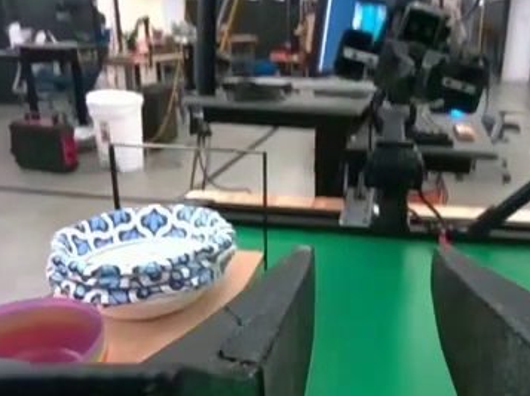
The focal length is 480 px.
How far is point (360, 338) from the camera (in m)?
0.52
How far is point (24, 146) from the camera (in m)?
3.66
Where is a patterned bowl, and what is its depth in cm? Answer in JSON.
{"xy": [129, 267], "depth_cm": 42.0}
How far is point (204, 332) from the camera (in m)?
0.07
